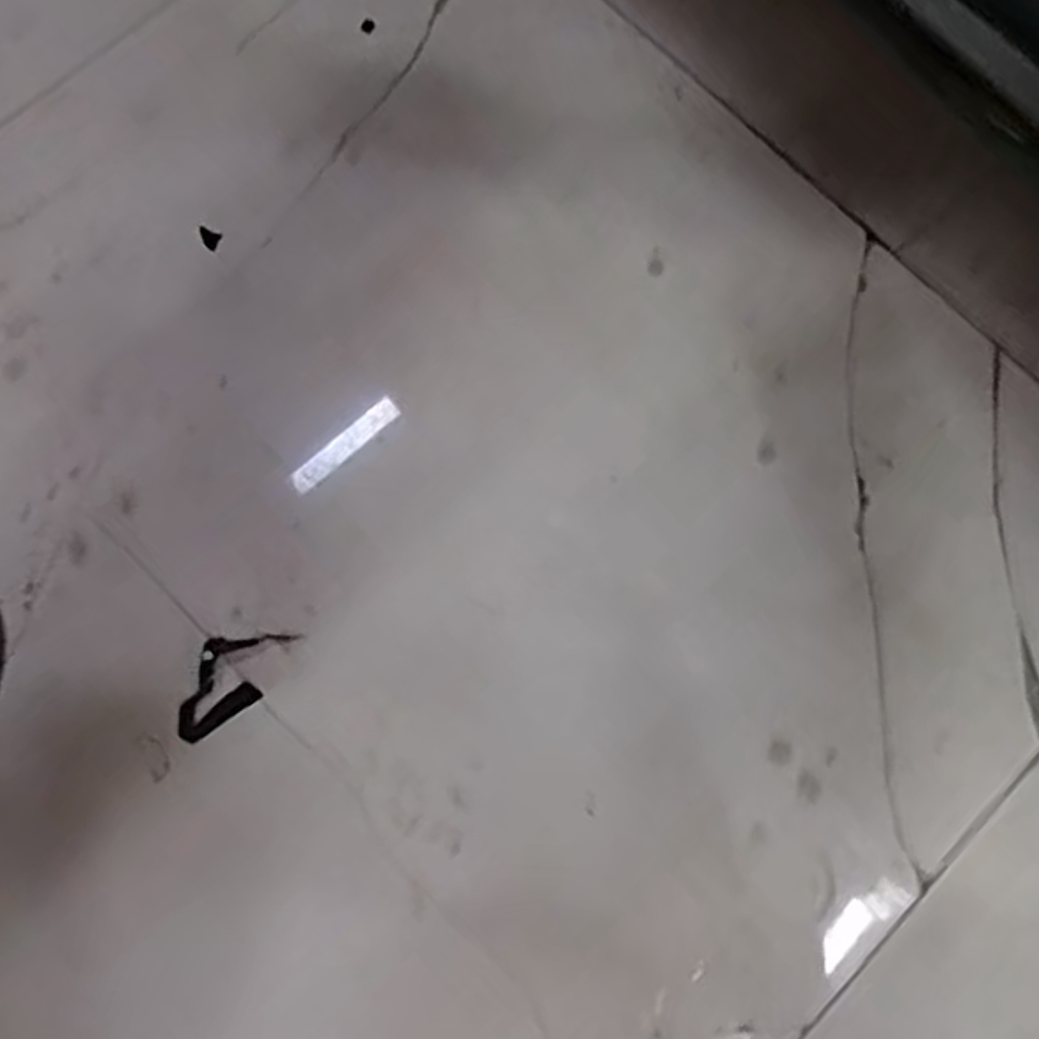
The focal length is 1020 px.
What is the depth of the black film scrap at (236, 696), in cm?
47.1
